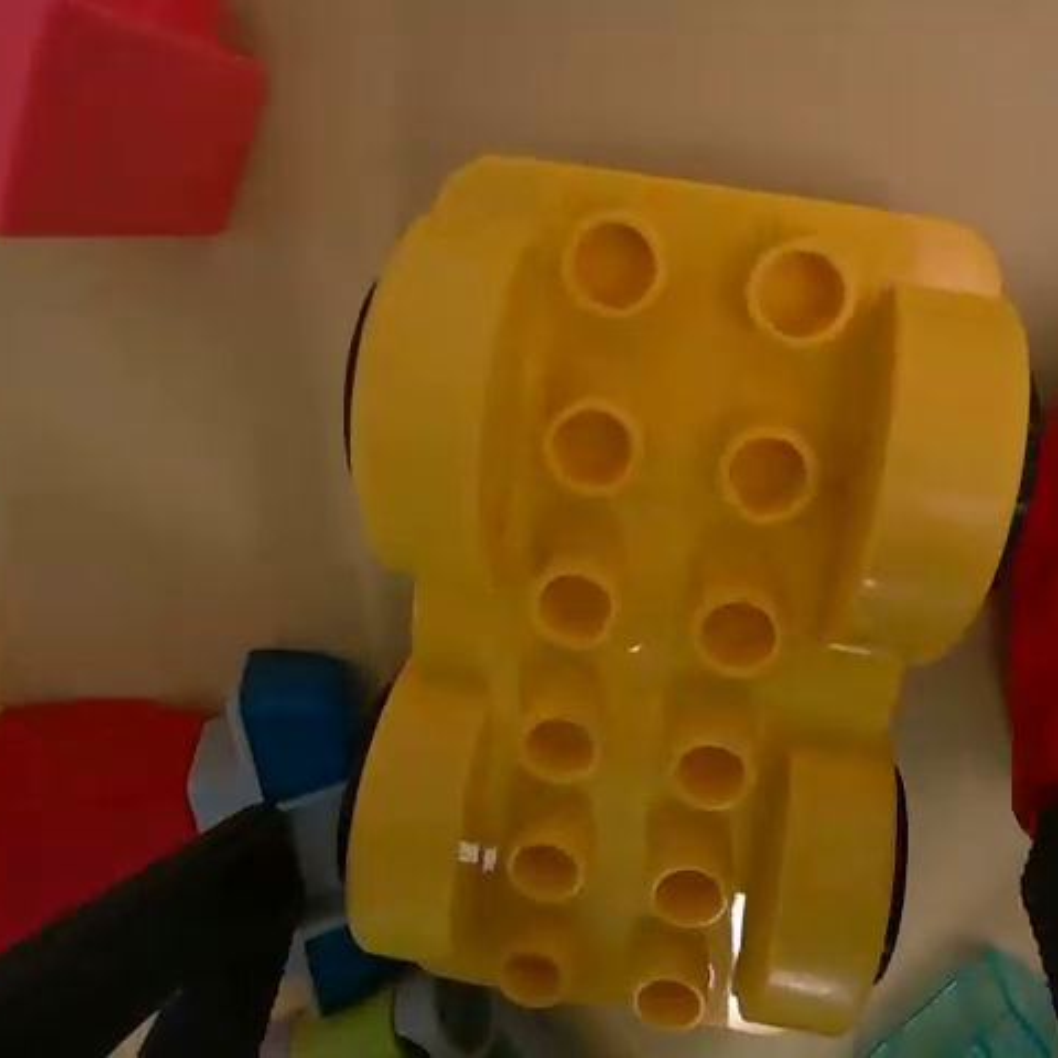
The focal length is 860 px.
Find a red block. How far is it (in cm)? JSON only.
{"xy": [91, 115], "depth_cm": 7.3}
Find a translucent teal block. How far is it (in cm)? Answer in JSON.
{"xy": [990, 1012], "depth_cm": 12.0}
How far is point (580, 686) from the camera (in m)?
0.090
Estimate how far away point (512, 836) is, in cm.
9.5
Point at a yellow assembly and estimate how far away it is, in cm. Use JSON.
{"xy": [688, 435], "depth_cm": 8.0}
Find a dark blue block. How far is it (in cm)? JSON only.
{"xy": [296, 693], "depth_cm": 10.7}
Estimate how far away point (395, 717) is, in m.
0.092
